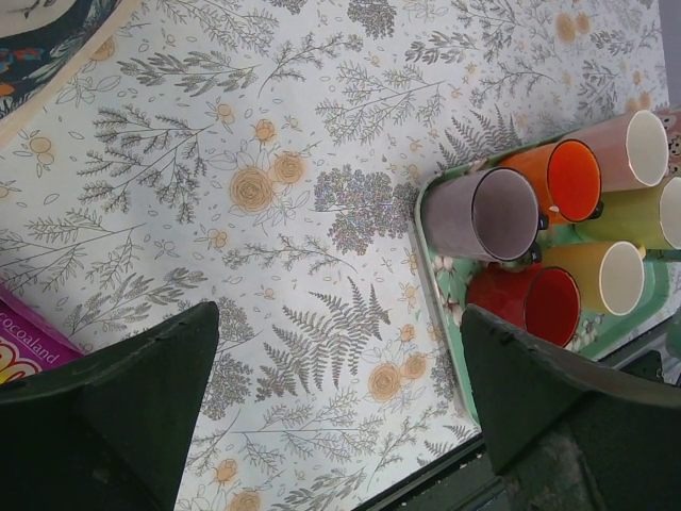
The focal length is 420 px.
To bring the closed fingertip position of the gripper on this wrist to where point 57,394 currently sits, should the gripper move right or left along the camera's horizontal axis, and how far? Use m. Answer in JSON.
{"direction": "left", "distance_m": 0.045}

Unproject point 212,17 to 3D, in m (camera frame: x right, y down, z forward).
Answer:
(-0.111, -0.207, 0.351)

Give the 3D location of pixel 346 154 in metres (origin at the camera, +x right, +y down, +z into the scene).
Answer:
(0.004, -0.103, 0.411)

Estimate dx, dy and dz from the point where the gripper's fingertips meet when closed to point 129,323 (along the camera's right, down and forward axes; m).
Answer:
(-0.167, 0.031, 0.178)

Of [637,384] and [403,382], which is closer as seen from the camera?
[637,384]

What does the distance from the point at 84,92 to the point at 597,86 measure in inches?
25.26

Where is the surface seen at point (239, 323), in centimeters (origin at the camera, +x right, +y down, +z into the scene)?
(-9.0, 5.6, 36.7)

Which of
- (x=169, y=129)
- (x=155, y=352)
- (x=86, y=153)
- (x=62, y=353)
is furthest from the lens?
(x=169, y=129)

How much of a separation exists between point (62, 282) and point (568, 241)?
57.4 centimetres

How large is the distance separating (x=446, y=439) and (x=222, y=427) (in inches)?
10.19

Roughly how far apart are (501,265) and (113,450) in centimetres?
44.7

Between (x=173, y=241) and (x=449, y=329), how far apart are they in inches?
12.03

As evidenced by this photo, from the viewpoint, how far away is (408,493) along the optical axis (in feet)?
1.49

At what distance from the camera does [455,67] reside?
0.47 meters

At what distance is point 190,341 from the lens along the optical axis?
123 mm

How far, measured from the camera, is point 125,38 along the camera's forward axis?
1.056ft

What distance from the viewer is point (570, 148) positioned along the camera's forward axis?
43.3cm

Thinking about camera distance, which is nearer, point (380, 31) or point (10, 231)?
point (10, 231)

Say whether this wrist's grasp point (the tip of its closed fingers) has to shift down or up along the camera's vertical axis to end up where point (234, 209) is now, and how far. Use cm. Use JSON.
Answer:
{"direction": "up", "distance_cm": 6.3}

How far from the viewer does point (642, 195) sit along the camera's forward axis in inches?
18.58

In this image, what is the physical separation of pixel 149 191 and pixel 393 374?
0.967ft

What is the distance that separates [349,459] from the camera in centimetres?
41.9

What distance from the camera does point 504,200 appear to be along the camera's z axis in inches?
16.63

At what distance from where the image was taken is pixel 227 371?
14.26 inches

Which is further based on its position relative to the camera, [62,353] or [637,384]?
[62,353]

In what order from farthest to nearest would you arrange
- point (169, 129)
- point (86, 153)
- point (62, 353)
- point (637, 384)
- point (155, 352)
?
point (169, 129)
point (86, 153)
point (62, 353)
point (155, 352)
point (637, 384)

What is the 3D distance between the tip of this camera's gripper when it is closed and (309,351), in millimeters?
259
